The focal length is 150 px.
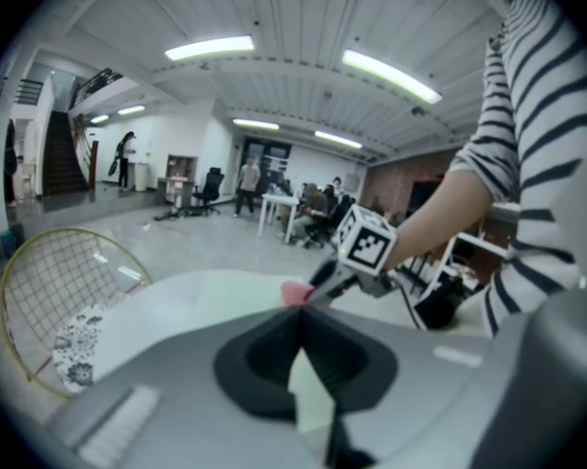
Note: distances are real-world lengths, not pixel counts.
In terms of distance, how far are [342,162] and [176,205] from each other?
486.1 centimetres

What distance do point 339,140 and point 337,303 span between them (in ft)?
12.01

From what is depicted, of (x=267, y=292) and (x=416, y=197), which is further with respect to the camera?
(x=416, y=197)

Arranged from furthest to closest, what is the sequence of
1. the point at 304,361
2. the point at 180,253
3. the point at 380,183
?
the point at 380,183, the point at 180,253, the point at 304,361

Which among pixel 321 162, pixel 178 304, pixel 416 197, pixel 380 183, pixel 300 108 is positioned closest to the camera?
pixel 178 304

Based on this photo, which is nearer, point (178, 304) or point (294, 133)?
point (178, 304)

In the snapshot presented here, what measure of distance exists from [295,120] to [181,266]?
12.837 feet

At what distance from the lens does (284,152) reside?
15.117ft

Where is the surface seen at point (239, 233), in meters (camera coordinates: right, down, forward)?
(-0.973, -0.017, 2.657)

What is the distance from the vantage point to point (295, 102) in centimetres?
258.4

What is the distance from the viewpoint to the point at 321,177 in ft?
15.37

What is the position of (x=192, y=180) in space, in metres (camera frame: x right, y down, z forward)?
(-2.418, -1.285, 3.126)

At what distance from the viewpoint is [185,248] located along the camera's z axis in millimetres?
1718

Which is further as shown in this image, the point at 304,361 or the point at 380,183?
the point at 380,183

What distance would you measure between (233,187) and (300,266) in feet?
14.23

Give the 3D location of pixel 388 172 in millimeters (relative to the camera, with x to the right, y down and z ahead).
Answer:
(2579, -1701, 3513)

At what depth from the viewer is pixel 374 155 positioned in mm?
3860

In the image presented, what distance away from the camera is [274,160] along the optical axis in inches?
184.62

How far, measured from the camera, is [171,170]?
9.954 ft

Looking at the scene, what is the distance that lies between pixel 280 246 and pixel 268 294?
2.21 meters

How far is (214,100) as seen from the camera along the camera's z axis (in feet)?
8.62

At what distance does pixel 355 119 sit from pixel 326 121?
75.6 cm

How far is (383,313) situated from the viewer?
1.35m
